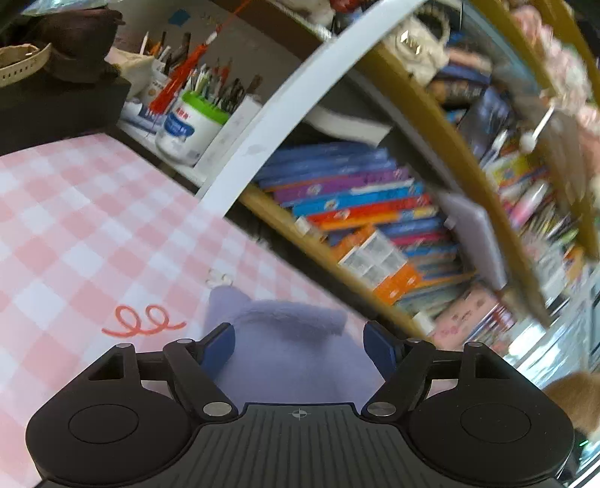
camera distance: the surface at (339, 53) less than the surface at (300, 64)? True or false?
True.
Give the depth of the pink checked tablecloth at (75, 210) relative to the camera. Give it in inches. Round it. Digits only. If it isn't there, say "missing".
7
What's the distance from my viewpoint to the bookshelf at (356, 210)? Give it in inches. Round it. Digits only. If it isn't there, say "missing".
18
